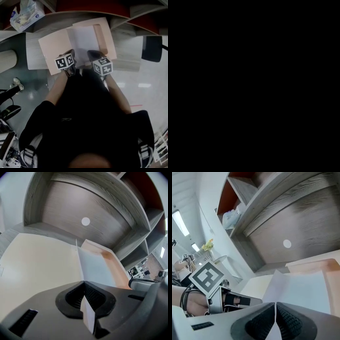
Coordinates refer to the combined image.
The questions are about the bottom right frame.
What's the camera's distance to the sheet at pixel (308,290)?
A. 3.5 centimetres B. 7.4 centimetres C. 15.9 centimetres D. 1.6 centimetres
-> C. 15.9 centimetres
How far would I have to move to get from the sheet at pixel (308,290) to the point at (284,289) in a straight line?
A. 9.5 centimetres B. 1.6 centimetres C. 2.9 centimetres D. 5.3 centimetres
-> A. 9.5 centimetres
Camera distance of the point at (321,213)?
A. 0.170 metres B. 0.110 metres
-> A. 0.170 metres
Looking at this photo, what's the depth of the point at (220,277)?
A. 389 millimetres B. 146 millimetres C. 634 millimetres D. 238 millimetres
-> B. 146 millimetres
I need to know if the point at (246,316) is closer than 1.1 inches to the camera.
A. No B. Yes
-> A. No
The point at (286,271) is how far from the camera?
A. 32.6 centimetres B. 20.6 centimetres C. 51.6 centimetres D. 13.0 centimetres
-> A. 32.6 centimetres
